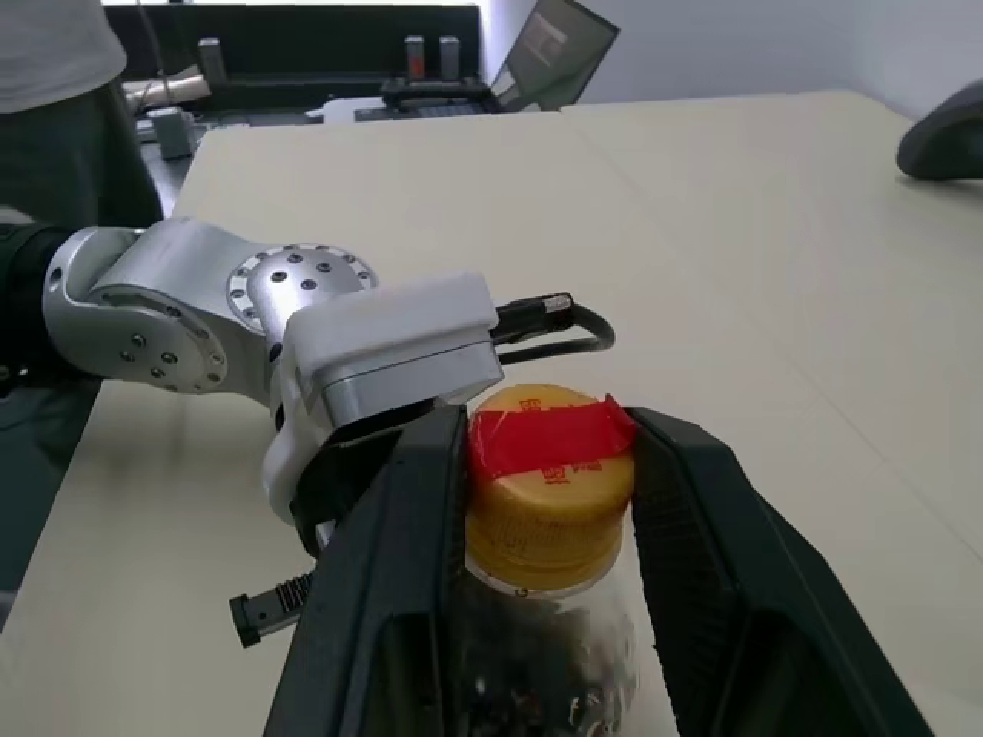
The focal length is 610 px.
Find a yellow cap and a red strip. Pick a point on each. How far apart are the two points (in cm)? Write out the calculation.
Yellow cap: pixel (544, 528), depth ~ 8.4 cm
Red strip: pixel (510, 441), depth ~ 9.0 cm
Offset across the image ~ 1.2 cm
Depth offset = 9.0 - 8.4 = 0.6 cm
Total distance = sqrt(offset across the image**2 + depth offset**2) = sqrt(1.2**2 + 0.6**2) = 1.3 cm
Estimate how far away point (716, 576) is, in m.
0.06
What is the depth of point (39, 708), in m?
0.21
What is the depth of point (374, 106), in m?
1.09
